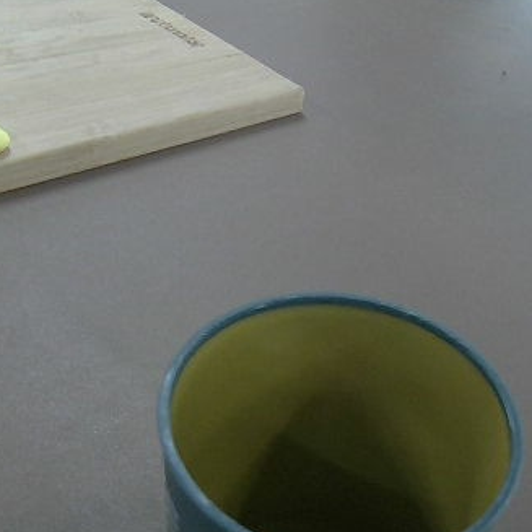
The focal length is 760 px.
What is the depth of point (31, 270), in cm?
34.4
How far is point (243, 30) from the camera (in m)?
0.60
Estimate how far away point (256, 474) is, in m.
0.24
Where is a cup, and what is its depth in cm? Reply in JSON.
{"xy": [340, 440], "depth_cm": 23.0}
